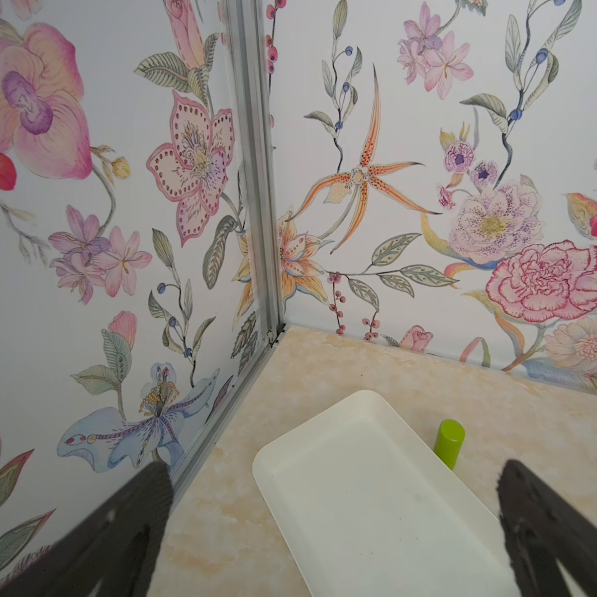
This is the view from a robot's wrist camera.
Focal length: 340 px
My hand camera: how far up or down to the white tray at column 385, row 527 from my aim?
(A) down: 29.4 cm (B) up: 29.4 cm
=> A
Please report the distance between the lens and the white tray at column 385, row 527.
(A) 72.7 cm (B) 36.6 cm
=> B
Along the line the hand is pointing, how far ahead of the fingertips does the small green cylinder at column 451, row 434 lie?
(A) 41.9 cm (B) 151.8 cm (C) 22.0 cm (D) 79.8 cm
=> C
What is the lateral distance, with direction, from the gripper tips to the white tray at column 385, row 527?
(A) left: 5.4 cm (B) right: 5.4 cm
=> B
